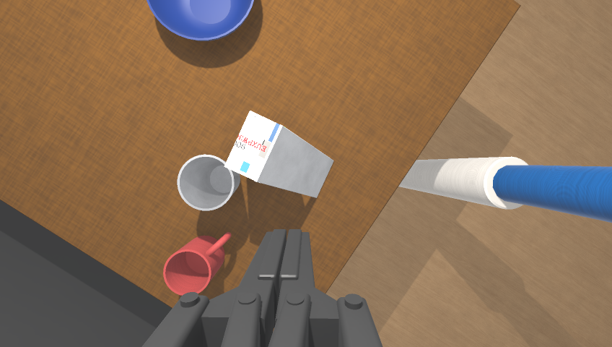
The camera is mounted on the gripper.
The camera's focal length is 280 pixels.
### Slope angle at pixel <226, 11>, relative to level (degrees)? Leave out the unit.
2

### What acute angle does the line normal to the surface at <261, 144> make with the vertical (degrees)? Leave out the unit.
0

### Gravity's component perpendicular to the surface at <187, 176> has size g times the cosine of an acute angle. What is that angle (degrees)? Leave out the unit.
83

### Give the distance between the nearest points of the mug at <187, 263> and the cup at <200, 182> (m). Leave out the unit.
0.051

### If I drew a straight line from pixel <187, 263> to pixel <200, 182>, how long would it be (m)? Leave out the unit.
0.147

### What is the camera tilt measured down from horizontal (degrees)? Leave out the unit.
87

